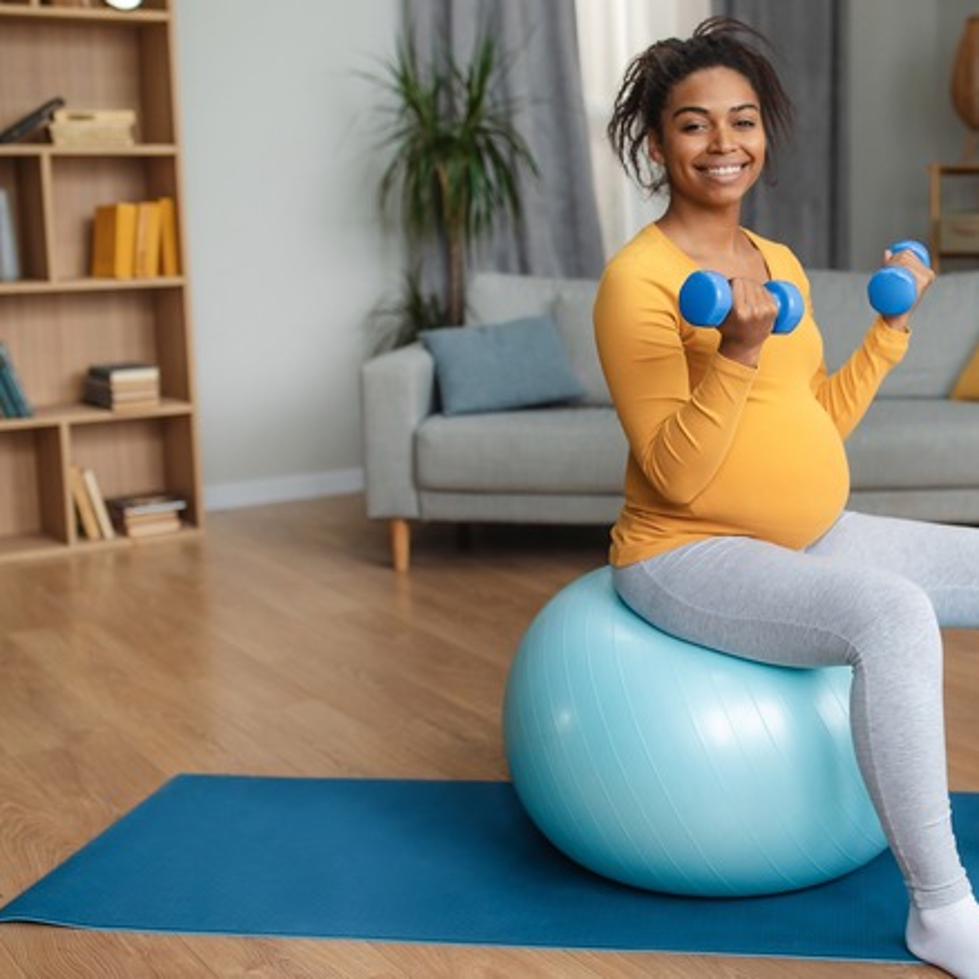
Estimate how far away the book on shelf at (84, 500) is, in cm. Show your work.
Edge pixels: (73, 467), (93, 542)
True size ~ 22.1 cm
Size in pixels = sqrt((93 - 73)**2 + (542 - 467)**2) = 78 px
Focal length ~ 1720 px
Depth = focal length * true size / size in pixels = 1720 * 22.1 / 78 = 487.3 cm
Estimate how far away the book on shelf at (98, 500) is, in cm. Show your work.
Edge pixels: (85, 468), (110, 540)
True size ~ 21.8 cm
Size in pixels = sqrt((110 - 85)**2 + (540 - 468)**2) = 76 px
Depth = focal length * true size / size in pixels = 1720 * 21.8 / 76 = 493.4 cm
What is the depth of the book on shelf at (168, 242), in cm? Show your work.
Edge pixels: (166, 197), (170, 277)
True size ~ 23.1 cm
Size in pixels = sqrt((170 - 166)**2 + (277 - 197)**2) = 80 px
Depth = focal length * true size / size in pixels = 1720 * 23.1 / 80 = 496.6 cm
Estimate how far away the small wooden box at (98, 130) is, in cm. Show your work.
Edge pixels: (47, 128), (137, 129)
True size ~ 24.7 cm
Size in pixels = sqrt((137 - 47)**2 + (129 - 128)**2) = 90 px
Depth = focal length * true size / size in pixels = 1720 * 24.7 / 90 = 472.0 cm
